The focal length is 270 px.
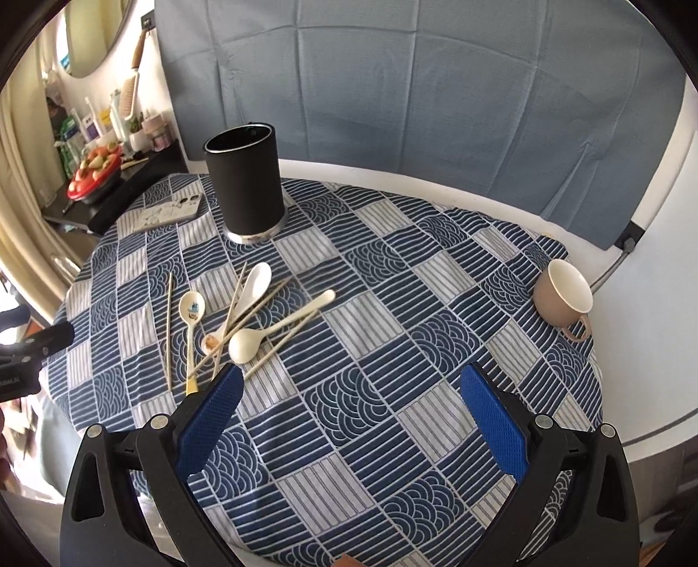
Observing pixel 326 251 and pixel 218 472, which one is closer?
pixel 218 472

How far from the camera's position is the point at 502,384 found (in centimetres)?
27.5

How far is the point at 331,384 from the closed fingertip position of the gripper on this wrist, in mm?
168

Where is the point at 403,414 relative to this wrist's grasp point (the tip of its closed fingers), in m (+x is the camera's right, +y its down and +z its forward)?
(0.059, 0.097, 0.134)

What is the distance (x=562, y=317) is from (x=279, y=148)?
625 millimetres

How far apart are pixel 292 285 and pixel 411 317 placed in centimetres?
16.1

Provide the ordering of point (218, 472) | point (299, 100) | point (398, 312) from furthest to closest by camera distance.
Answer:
point (299, 100)
point (398, 312)
point (218, 472)

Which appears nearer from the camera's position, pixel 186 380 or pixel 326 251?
pixel 186 380

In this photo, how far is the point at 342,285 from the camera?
360mm

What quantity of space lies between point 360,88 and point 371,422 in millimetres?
512

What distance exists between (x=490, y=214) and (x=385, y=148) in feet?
0.823

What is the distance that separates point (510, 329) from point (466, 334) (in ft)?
0.244

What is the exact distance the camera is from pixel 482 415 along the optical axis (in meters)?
0.086

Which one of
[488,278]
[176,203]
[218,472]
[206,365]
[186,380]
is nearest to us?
[218,472]

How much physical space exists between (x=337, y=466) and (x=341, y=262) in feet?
0.871

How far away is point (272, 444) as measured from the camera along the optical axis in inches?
9.33

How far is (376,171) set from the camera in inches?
20.51

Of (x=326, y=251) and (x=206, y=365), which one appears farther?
(x=326, y=251)

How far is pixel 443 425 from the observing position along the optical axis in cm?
25.5

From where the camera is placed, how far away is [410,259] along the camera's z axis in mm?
392

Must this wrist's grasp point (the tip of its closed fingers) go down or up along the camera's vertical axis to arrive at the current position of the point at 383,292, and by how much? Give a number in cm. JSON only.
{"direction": "up", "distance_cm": 3.4}

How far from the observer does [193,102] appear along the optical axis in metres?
0.444

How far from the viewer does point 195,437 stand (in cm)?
6.6

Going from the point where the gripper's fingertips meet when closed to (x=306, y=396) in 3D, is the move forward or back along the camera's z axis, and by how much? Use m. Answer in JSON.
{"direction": "forward", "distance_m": 0.144}

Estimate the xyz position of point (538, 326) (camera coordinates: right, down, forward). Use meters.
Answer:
(0.282, 0.055, 0.322)

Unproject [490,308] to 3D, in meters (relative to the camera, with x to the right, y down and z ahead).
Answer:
(0.203, 0.026, 0.346)

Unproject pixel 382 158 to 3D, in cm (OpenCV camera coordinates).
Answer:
(6.9, -26.4, 49.3)
